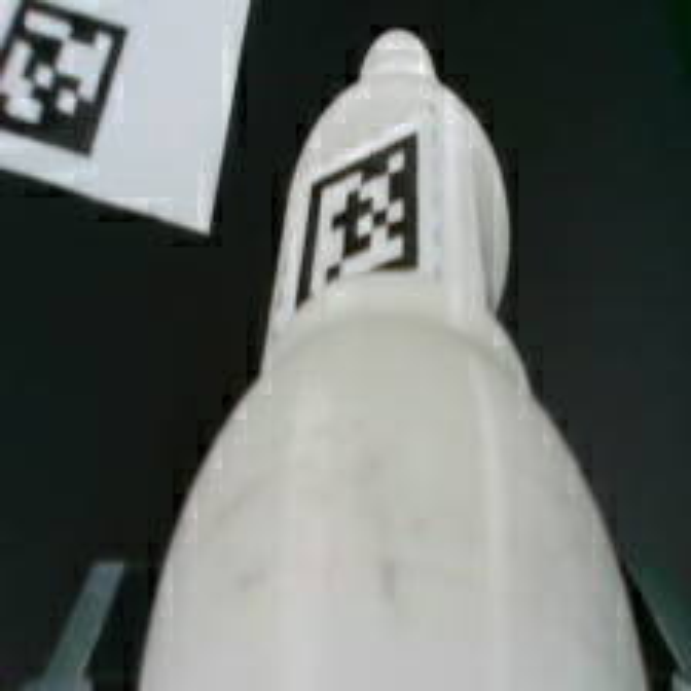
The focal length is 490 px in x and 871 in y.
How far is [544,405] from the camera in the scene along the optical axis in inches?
7.80

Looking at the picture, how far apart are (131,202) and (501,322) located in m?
0.156

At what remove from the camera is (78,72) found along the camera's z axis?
0.709ft

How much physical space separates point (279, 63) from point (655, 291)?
189mm

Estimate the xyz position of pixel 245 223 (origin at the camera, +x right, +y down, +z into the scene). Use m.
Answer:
(-0.044, -0.027, 0.204)

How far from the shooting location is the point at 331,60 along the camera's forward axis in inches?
9.71

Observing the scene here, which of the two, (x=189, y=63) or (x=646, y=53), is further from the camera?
(x=646, y=53)

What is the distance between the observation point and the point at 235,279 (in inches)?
7.64

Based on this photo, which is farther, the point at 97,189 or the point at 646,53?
the point at 646,53

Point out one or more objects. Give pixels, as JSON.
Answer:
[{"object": "white bulb", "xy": [371, 402]}]

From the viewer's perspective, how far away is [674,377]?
21.3cm

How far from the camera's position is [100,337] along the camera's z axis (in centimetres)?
17.7

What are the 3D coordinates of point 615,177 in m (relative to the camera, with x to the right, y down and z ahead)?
(0.136, -0.047, 0.250)

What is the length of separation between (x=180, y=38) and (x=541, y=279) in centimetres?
18.0

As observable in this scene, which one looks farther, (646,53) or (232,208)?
(646,53)

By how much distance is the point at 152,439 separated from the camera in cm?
16.8

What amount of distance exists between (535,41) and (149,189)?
8.39 inches

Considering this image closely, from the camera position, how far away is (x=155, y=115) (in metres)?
0.216
